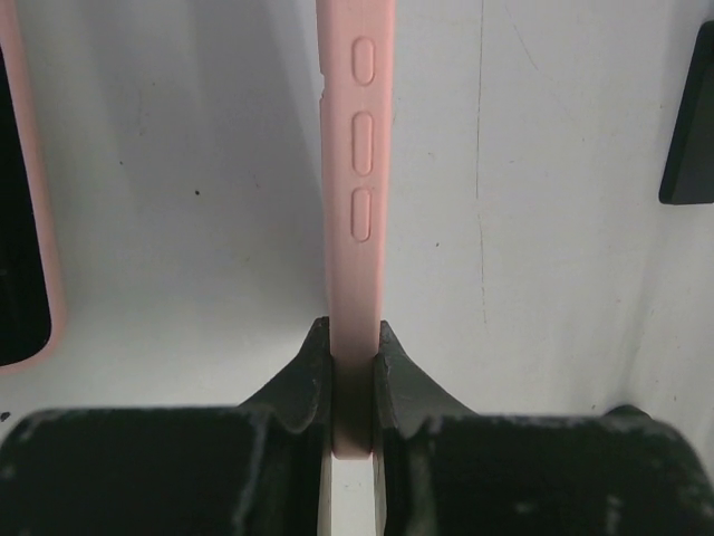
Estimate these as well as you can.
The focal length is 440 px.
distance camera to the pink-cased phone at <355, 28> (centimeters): 6.9
